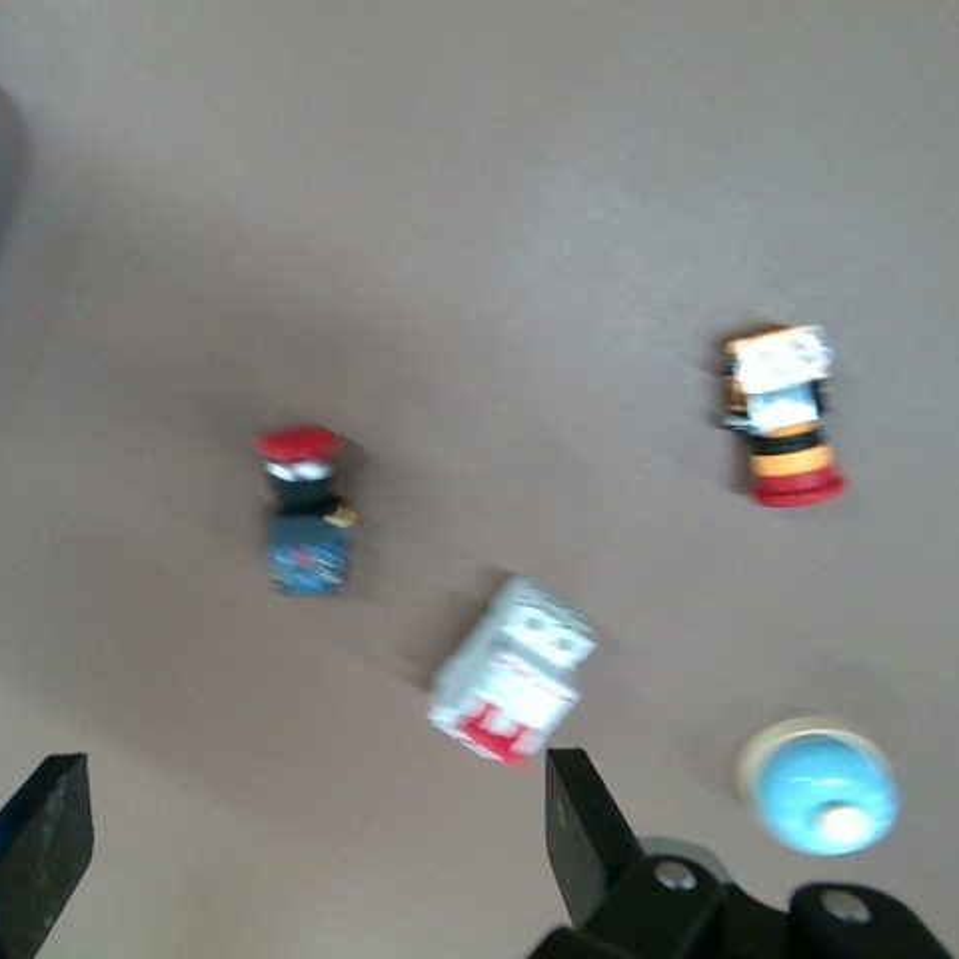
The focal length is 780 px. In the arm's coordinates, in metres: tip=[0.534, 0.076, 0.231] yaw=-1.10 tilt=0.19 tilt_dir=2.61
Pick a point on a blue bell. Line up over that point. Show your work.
Blue bell: at (816, 784)
Going straight down, the gripper lands at: (417, 500)
Offset right in the image: about 0.192 m
Offset up in the image: about -0.126 m
Image right, in the arm's axes = (cos(yaw), sin(yaw)) = (cos(-1.10), sin(-1.10)) = (0.454, -0.891)
Image up, in the arm's axes = (-sin(yaw), cos(yaw)) = (0.891, 0.454)
Move = offset right * image right + offset up * image up = 0.192 * (0.454, -0.891) + (-0.126) * (0.891, 0.454) = (-0.025, -0.228) m
Goal = tip + move = (0.534, 0.076) + (-0.025, -0.228) = (0.509, -0.152) m
Length of the move = sqrt((-0.025)^2 + (-0.228)^2) = 0.229 m
Lined up already (within 0.02 m)? 0.229 >= 0.02, so no
